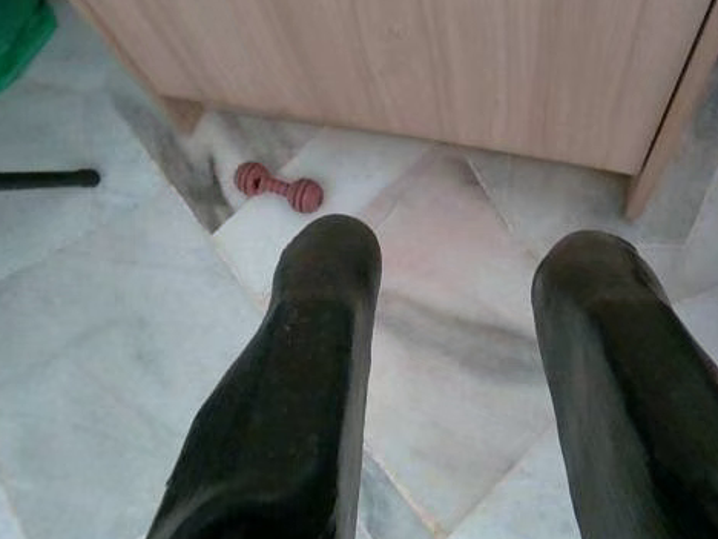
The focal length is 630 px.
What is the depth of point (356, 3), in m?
0.49
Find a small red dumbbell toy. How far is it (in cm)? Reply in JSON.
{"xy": [278, 186], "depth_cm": 74.6}
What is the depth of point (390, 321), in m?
0.67
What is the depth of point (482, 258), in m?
0.69
